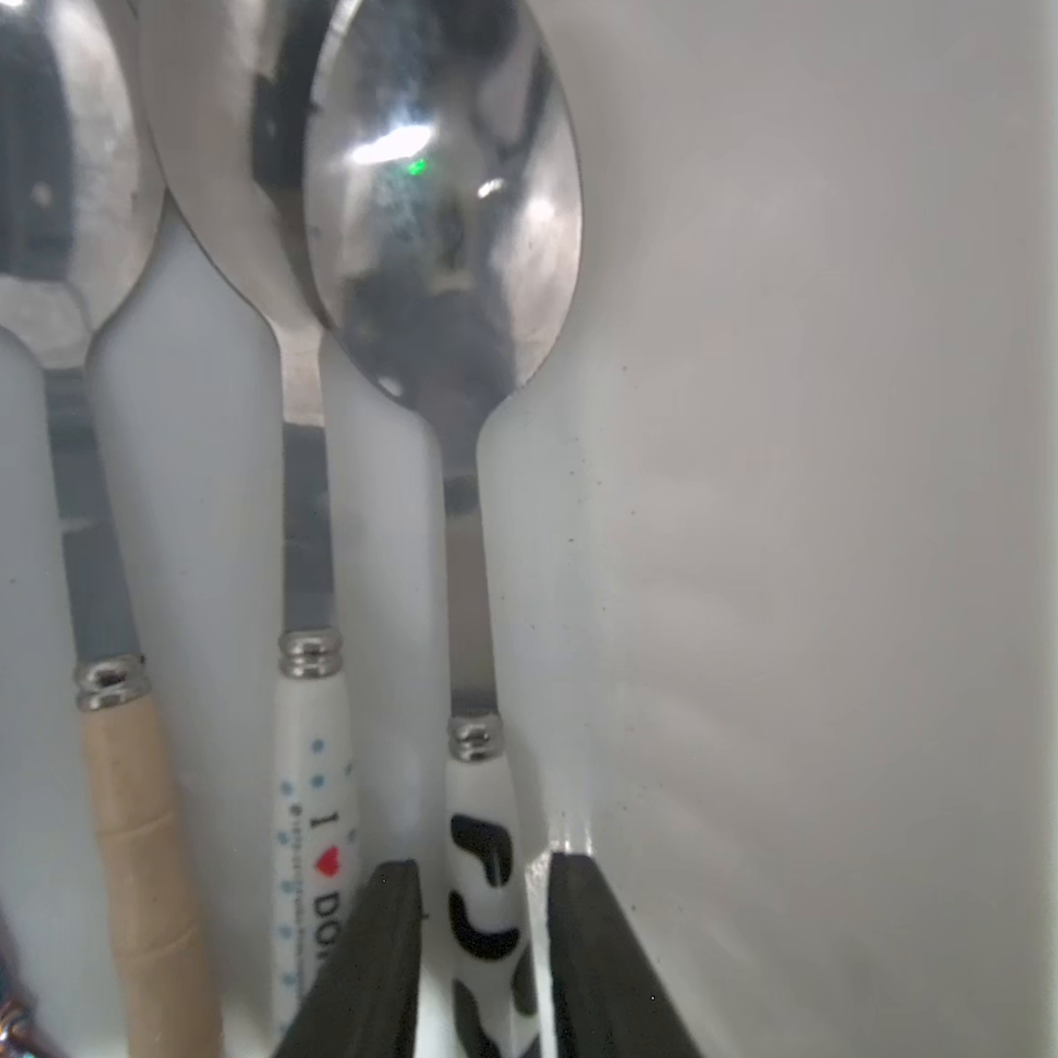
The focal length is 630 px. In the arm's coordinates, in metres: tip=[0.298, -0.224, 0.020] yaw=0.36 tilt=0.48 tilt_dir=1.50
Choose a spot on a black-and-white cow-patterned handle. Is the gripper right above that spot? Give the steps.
Black-and-white cow-patterned handle: pixel (480, 836)
Spot straight below the gripper: (476, 883)
Error right in the picture: about 0.000 m
Error up in the picture: about 0.009 m
Picture right, in the arm's axes = (cos(yaw), sin(yaw)) = (cos(0.36), sin(0.36)) = (0.936, 0.352)
Picture up, in the arm's axes = (-sin(yaw), cos(yaw)) = (-0.352, 0.936)
Move = error right * picture right + error up * picture up = 0.000 * (0.936, 0.352) + 0.009 * (-0.352, 0.936) = (-0.003, 0.008) m
Target = tip + move = (0.298, -0.224) + (-0.003, 0.008) = (0.295, -0.216) m
Distance to move = sqrt((-0.003)^2 + 0.008^2) = 0.009 m
Lined up (within 0.02 m)? 0.009 < 0.02, so yes
